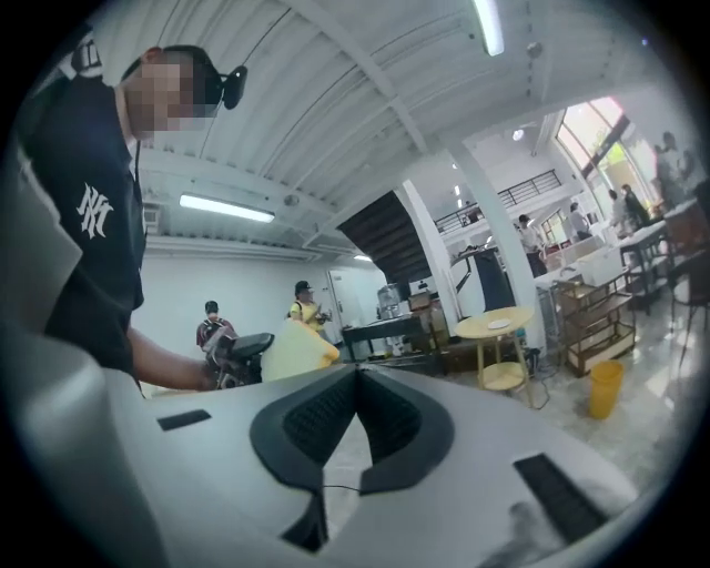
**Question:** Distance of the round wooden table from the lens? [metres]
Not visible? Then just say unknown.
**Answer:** Around 0.75 meters.

